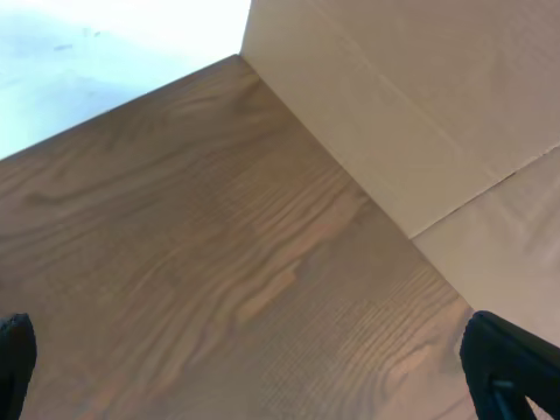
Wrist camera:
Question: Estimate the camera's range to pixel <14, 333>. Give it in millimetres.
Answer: 83 mm.

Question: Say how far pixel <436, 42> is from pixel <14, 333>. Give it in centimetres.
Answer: 40.4 cm.

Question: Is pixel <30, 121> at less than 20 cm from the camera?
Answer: Nope.

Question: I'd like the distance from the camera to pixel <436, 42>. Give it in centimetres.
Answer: 37.1 cm.

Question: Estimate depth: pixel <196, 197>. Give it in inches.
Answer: 20.0 in.

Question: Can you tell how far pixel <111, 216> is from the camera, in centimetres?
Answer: 47.1 cm.

